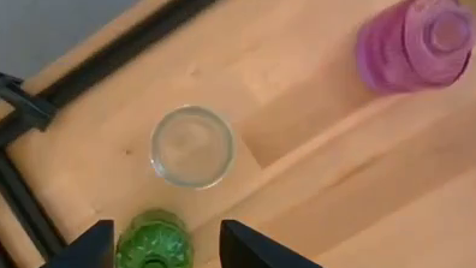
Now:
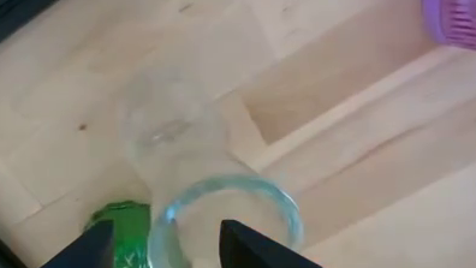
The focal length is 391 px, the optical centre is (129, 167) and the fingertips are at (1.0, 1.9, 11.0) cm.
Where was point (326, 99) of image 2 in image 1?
[302, 134]
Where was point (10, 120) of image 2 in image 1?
[80, 145]
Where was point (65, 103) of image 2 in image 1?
[117, 135]
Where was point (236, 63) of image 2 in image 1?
[232, 108]
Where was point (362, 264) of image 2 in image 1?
out of view
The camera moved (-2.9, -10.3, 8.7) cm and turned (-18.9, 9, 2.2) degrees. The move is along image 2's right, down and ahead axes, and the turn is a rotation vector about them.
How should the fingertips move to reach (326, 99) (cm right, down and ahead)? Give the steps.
Same point in image 1: (302, 134)
Lens distortion: small
Corrected for the turn = (302, 134) rotated by (18.9, -9, -2.2) degrees = (240, -5)
Parallax in y = -5 - 99 = -104 px
Pixels from centre = -5 - 167 = -172 px
Depth = (focal length * move down - pixels from centre * move ahead) / parallax = (391 * (-10.3) - (-172) * 8.7) / (-104) = (-4027.3 - (-1496.4)) / (-104) = -2530.9 / (-104) = 24.3 cm
Right of the camera ~ 12.4 cm
Down from the camera ~ -4.3 cm
From the fingertips = (right, down, depth) - fingertips = (12.4, -4.3, 24.3) - (1.0, 1.9, 11.0) = (11.4, -6.2, 13.3) cm
Would closing now pinch that exact spot? no
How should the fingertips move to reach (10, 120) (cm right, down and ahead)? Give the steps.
Same point in image 1: (80, 145)
Lens distortion: small
Corrected for the turn = (80, 145) rotated by (18.9, -9, -2.2) degrees = (5, 8)
Parallax in y = 8 - 120 = -112 px
Pixels from centre = 8 - 167 = -159 px
Depth = (focal length * move down - pixels from centre * move ahead) / parallax = (391 * (-10.3) - (-159) * 8.7) / (-112) = (-4027.3 - (-1383.3)) / (-112) = -2644 / (-112) = 23.6 cm
Right of the camera = (x - centre x) * depth / focal length = (10 - 129) * 23.6 / 391 = -7.2 cm
Down from the camera = (y - centre y) * depth / focal length = (120 - 167) * 23.6 / 391 = -2.8 cm
From the fingertips = (right, down, depth) - fingertips = (-7.2, -2.8, 23.6) - (1.0, 1.9, 11.0) = (-8.2, -4.7, 12.6) cm
Would closing now pinch that exact spot? no
